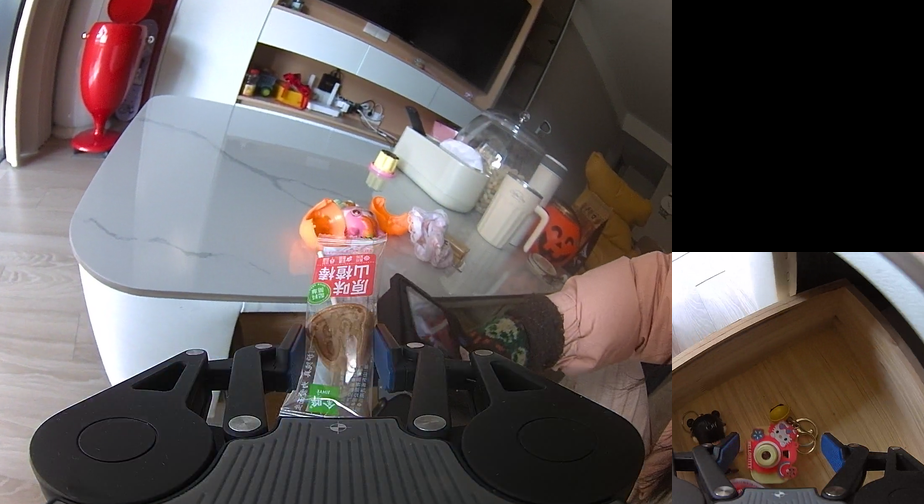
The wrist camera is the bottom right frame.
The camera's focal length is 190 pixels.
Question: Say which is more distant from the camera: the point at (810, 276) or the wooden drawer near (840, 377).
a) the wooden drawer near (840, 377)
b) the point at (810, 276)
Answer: a

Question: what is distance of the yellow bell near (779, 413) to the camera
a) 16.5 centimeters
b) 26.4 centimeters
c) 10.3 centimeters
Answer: a

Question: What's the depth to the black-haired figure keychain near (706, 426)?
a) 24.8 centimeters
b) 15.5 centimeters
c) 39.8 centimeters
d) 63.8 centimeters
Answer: b

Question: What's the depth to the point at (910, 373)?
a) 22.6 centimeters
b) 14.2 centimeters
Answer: b

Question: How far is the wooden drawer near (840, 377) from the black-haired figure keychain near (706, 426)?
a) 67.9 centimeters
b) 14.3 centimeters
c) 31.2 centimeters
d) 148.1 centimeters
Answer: b

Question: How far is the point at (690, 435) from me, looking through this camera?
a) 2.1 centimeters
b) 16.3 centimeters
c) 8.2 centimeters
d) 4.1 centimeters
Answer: b

